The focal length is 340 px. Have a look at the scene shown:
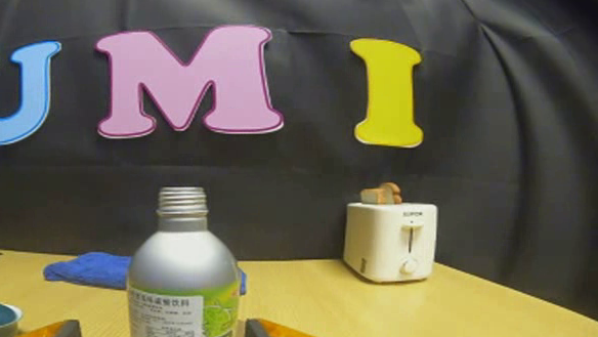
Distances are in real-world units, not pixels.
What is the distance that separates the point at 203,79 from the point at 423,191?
555mm

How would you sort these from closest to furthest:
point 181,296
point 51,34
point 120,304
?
point 181,296, point 120,304, point 51,34

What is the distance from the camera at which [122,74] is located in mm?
566

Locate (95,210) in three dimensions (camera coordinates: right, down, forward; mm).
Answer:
(-424, 97, 581)

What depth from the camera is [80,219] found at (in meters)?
0.574

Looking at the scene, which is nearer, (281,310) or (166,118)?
(281,310)

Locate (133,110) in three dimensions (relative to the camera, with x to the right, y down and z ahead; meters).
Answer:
(-0.318, -0.141, 0.580)

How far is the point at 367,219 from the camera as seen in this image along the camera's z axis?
0.589 m

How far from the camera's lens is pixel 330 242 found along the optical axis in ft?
2.362

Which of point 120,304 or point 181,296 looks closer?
point 181,296

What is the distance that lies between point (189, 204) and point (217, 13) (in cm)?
60.3

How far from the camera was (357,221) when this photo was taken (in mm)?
642

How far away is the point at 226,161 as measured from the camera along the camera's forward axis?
64.0 centimetres

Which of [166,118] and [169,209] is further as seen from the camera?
[166,118]

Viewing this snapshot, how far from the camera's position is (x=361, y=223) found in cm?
61.2

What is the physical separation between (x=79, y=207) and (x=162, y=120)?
0.936 feet

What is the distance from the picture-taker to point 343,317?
0.390 metres

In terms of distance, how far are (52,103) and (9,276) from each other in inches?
16.83

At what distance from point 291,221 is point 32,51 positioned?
0.726 m

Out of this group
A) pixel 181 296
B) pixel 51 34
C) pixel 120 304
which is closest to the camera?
pixel 181 296

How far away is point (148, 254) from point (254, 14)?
0.638 meters

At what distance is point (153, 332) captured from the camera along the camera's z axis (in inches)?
5.52

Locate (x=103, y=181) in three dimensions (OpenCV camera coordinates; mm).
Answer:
(-398, 25, 580)
